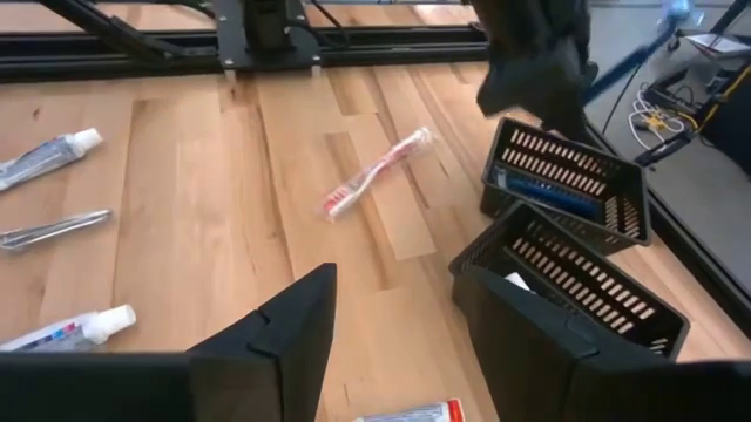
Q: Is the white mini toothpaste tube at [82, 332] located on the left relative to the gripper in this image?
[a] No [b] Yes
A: [b]
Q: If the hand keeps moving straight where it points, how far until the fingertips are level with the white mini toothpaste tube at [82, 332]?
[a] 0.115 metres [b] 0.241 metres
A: [a]
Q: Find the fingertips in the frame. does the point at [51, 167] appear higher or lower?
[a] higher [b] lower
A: [a]
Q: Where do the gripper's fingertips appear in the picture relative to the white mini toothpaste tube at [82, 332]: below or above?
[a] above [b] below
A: [a]
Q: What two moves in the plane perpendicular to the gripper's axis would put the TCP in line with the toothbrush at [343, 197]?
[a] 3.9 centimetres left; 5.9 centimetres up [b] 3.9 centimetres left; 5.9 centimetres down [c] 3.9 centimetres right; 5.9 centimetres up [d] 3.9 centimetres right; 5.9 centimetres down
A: [b]
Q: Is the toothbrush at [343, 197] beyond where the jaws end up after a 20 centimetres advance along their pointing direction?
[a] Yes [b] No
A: [a]
